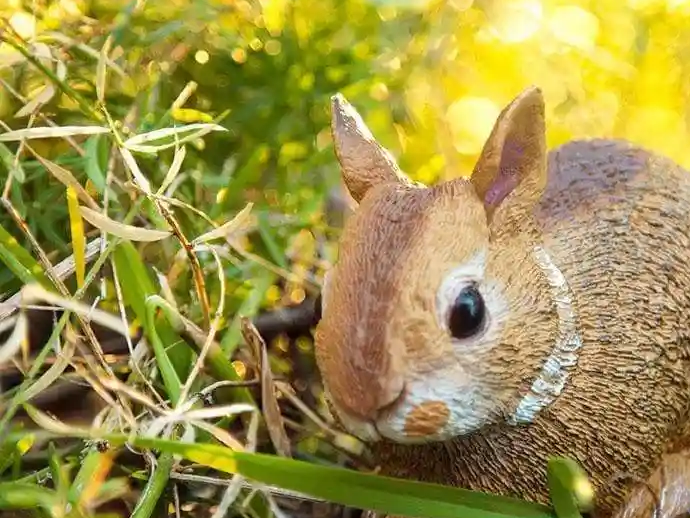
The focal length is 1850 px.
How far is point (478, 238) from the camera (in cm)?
31.3
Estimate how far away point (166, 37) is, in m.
0.376
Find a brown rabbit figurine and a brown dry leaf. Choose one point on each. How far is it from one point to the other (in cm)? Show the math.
Brown rabbit figurine: at (544, 328), depth: about 31.8 cm
Brown dry leaf: at (267, 391), depth: about 33.4 cm
Difference in the image plane: about 5.1 cm
Depth difference = 33.4 - 31.8 = 1.6 cm
Total distance = sqrt(difference in the image plane^2 + depth difference^2) = sqrt(5.1^2 + 1.6^2) = 5.3 cm
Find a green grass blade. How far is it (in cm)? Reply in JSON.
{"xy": [360, 486], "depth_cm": 30.7}
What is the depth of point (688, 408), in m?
0.337
